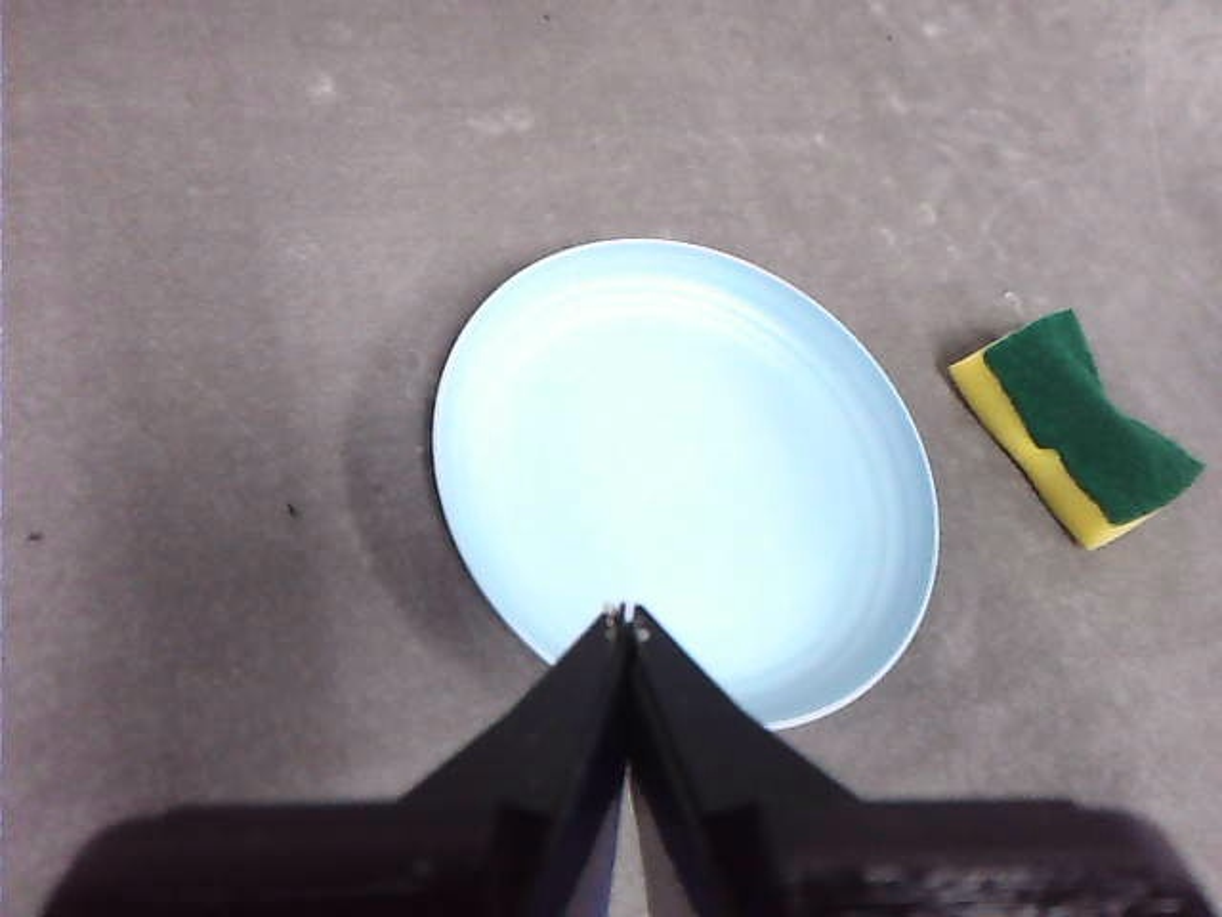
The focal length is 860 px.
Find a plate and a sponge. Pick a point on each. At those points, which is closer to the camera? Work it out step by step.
Plate: at (669, 438), depth ≈ 34.4 cm
Sponge: at (1100, 469), depth ≈ 38.7 cm
Comparison: 34.4 < 38.7
Closer to the camera: plate
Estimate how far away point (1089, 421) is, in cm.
39.0
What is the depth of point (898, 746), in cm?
32.5
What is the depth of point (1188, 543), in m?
0.42
